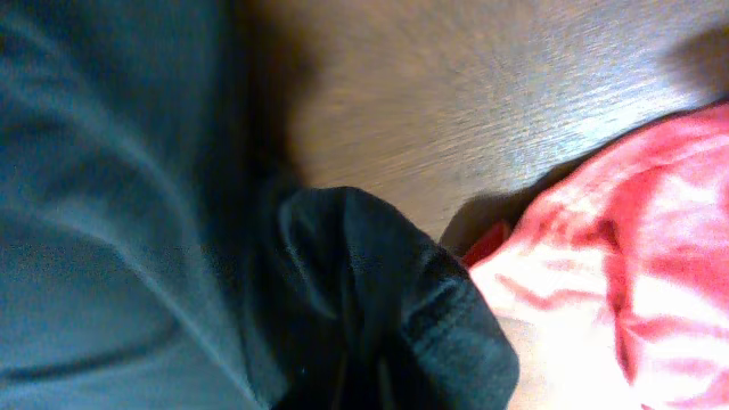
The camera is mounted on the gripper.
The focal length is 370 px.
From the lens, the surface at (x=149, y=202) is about 8.2 inches away.
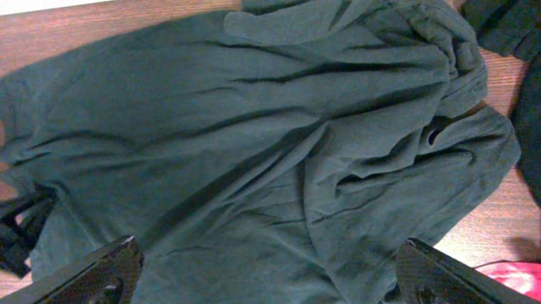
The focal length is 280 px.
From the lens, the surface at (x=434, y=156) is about 11.9 inches away.
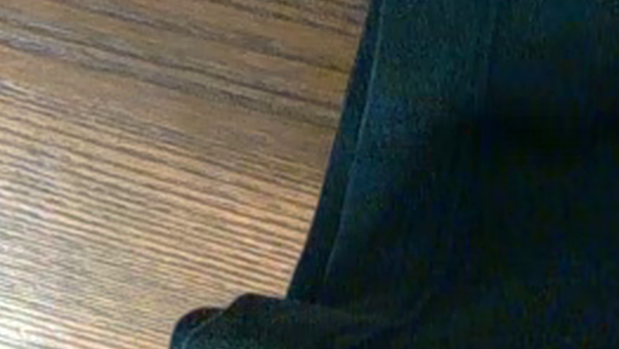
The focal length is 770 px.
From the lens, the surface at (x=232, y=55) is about 6.4 inches away.
